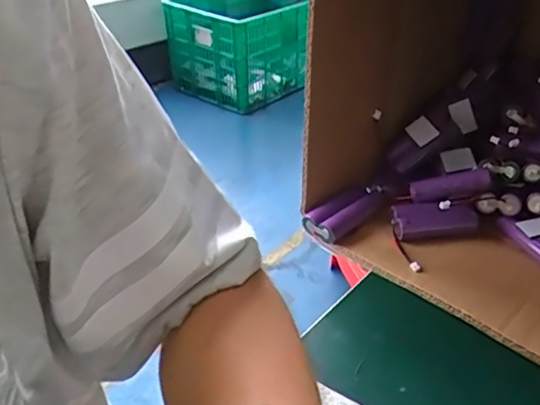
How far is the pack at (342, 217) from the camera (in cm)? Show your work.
Opposite edges: (311, 234), (382, 191)
Actual span ≈ 7.1 cm
Apparent span = √((382 − 311)² + (234 − 191)²) = 83 px
Focal length ≈ 540 px
Distance from the camera = focal length × actual span / apparent span = 540 × 7.1 / 83 = 46.2 cm
